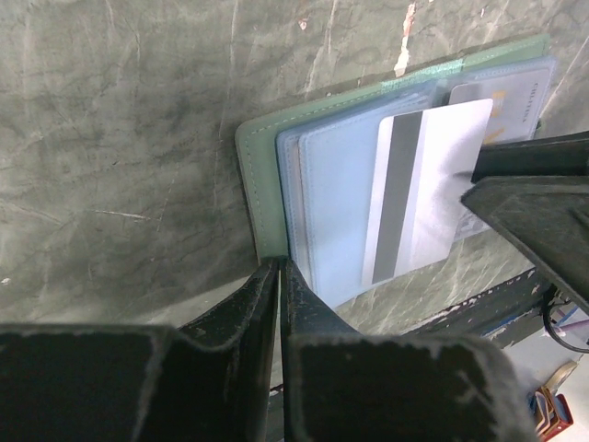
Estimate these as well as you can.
Query: What distance separates the point at (359, 127) from the camera?
Result: 0.126 meters
Query: How far does the camera sit from the point at (470, 297)?
Result: 0.282 meters
Query: i need the depth for the point at (324, 245)
Result: 0.146 meters
Query: Tell me the distance from the camera to the point at (549, 148).
Result: 0.149 meters
Query: Is it more than 0.2 meters from the camera to the point at (475, 42)?
Result: no
